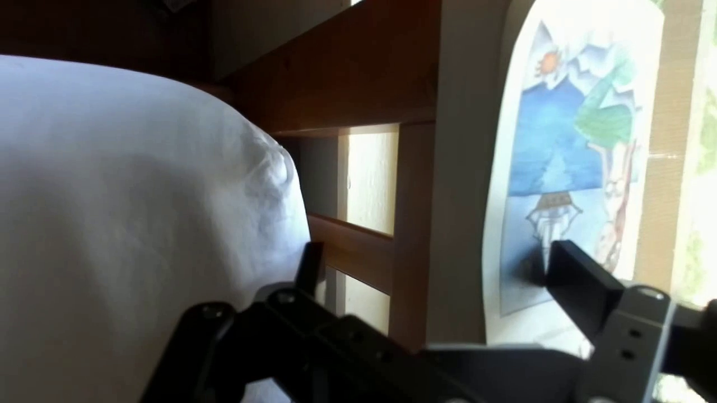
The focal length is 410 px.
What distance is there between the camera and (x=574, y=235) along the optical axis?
0.179 meters

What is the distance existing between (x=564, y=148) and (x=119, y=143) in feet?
0.686

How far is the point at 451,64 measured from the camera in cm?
15.1

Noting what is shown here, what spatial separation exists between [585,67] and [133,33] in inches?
38.59

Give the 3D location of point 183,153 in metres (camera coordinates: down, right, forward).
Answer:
(-0.028, -0.098, 0.227)

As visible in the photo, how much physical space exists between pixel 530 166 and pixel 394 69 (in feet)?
0.330

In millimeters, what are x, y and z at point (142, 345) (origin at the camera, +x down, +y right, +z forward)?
(72, -111, 208)

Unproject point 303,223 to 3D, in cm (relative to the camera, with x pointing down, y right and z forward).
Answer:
(1.3, -4.0, 28.3)

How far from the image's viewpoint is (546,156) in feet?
0.513

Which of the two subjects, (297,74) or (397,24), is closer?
(397,24)

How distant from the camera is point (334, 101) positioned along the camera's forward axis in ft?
0.916

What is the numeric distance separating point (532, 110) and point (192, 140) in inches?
7.11

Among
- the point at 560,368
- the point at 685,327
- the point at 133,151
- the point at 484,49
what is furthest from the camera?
the point at 133,151

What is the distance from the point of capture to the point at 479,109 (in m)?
0.142

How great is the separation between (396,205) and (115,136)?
0.152 metres

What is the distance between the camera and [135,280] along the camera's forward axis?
0.668 ft

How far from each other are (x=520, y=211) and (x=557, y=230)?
0.029 metres

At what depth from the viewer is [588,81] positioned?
0.165 meters

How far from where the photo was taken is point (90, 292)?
0.632ft

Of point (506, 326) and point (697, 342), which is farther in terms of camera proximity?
point (506, 326)

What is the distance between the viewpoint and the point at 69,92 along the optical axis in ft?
0.687

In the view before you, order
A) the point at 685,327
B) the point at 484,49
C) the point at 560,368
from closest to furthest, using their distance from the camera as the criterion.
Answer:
1. the point at 560,368
2. the point at 685,327
3. the point at 484,49
